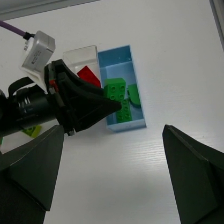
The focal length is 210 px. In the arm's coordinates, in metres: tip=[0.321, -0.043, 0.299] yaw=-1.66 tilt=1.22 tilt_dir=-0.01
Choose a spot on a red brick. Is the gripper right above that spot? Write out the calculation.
Red brick: pixel (85, 74)
Where the gripper would land: (145, 159)
Error right in the picture ≈ -0.127 m
Error up in the picture ≈ 0.194 m
Picture right, in the arm's axes = (cos(yaw), sin(yaw)) = (cos(-1.66), sin(-1.66)) = (-0.089, -0.996)
Picture up, in the arm's axes = (-sin(yaw), cos(yaw)) = (0.996, -0.089)
Move = error right × picture right + error up × picture up = -0.127 × (-0.089, -0.996) + 0.194 × (0.996, -0.089) = (0.205, 0.109) m
Target = tip + move = (0.321, -0.043) + (0.205, 0.109) = (0.526, 0.066) m
Length of the move = √(0.205² + 0.109²) = 0.232 m
Lined up (within 0.02 m)? 0.232 ≥ 0.02, so no
